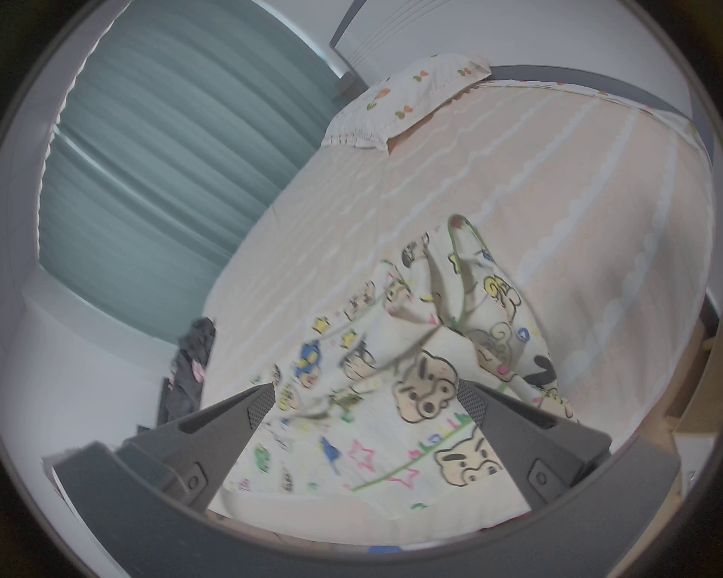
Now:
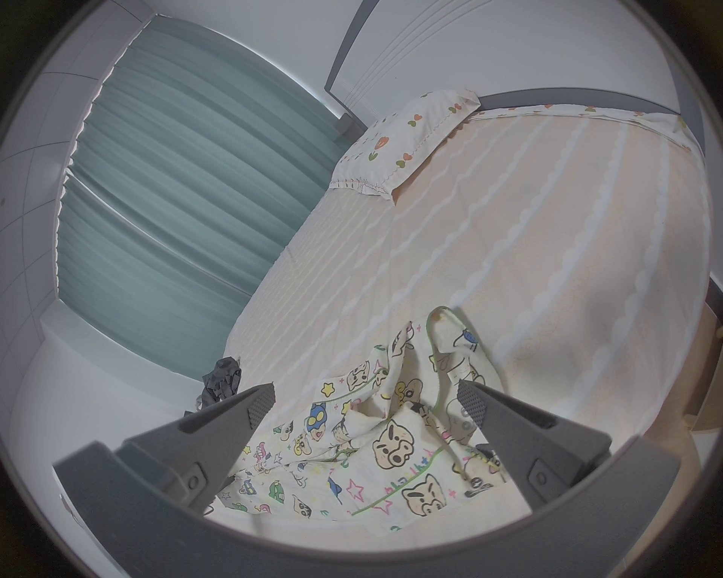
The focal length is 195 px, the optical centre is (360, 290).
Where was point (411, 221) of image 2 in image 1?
[405, 169]
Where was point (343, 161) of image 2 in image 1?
[339, 116]
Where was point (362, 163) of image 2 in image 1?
[358, 115]
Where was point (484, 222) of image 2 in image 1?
[485, 168]
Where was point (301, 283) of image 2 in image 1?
[282, 237]
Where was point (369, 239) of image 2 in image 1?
[358, 188]
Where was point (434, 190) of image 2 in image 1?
[433, 141]
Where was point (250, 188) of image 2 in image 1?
[238, 143]
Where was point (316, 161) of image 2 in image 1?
[310, 119]
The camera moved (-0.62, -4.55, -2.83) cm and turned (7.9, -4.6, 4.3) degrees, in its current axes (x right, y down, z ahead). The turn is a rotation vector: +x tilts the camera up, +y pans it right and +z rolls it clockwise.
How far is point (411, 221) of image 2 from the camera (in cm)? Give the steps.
Match in image 1: (405, 169)
Lens distortion: too large to triangulate
Estimated depth ≈ 35.6 cm
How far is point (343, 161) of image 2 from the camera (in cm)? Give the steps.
Match in image 1: (339, 116)
Lens distortion: too large to triangulate
Estimated depth ≈ 77.4 cm
